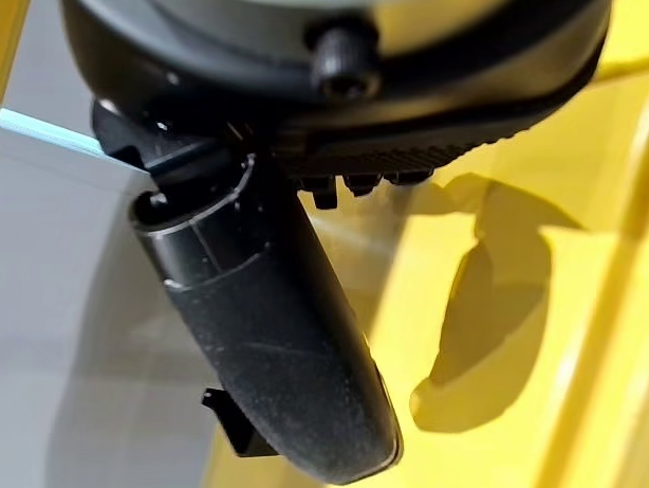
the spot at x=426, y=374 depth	14.1 cm.
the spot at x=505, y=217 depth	12.8 cm.
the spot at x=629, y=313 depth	9.4 cm.
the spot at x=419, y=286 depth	15.6 cm.
